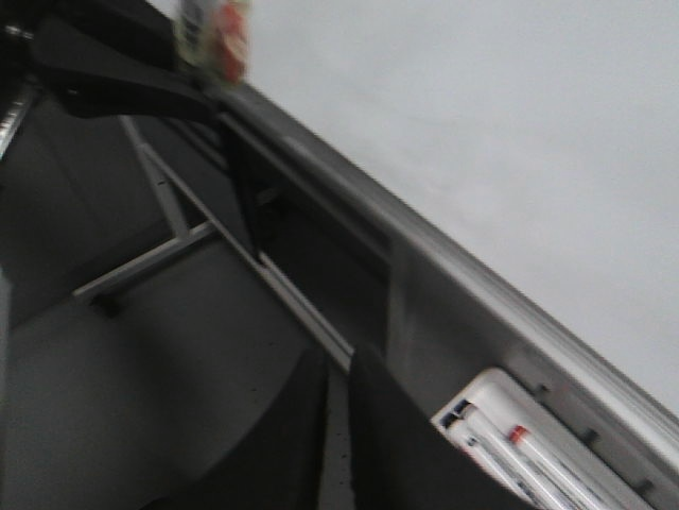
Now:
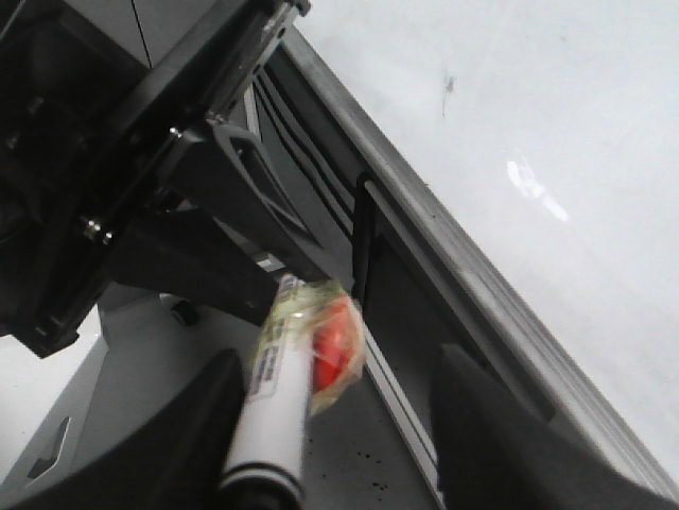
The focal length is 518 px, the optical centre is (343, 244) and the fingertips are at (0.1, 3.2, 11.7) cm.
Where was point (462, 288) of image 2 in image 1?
[285, 151]
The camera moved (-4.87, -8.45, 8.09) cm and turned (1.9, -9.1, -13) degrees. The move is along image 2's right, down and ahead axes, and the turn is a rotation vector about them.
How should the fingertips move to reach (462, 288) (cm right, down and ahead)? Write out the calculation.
In image 1: (285, 151)
Lens distortion: small
Corrected for the turn = (285, 151) rotated by (-1.9, 9.1, 13) degrees = (387, 167)
Disparity in y = 167 − 288 = -121 px
Pixels from centre = 167 − 244 = -77 px
Depth = (focal length × move down − pixels from centre × move ahead) / disparity = (518 × (-8.45) − (-77) × 8.09) / (-121) = (-4377.1 − (-622.93)) / (-121) = -3754.17 / (-121) = 31.0 cm
Right of the camera = (x − centre x) × depth / focal length = (462 − 343) × 31.0 / 518 = 7.1 cm
Down from the camera = (y − centre y) × depth / focal length = (288 − 244) × 31.0 / 518 = 2.6 cm
Offset = (right, down, depth) − fingertips = (7.1, 2.6, 31.0) − (0.1, 3.2, 11.7) = (7.0, -0.6, 19.3) cm
If I closed now, would that point be between the fingertips? no
